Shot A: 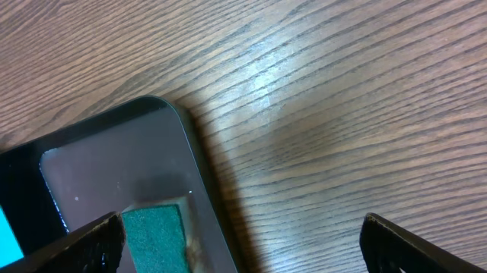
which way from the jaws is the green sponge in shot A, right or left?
Left.
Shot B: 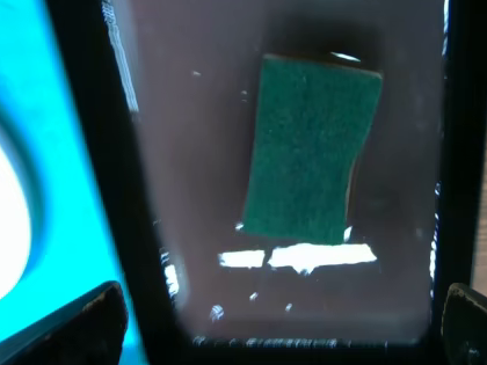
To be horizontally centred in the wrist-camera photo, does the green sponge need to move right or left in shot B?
Left.
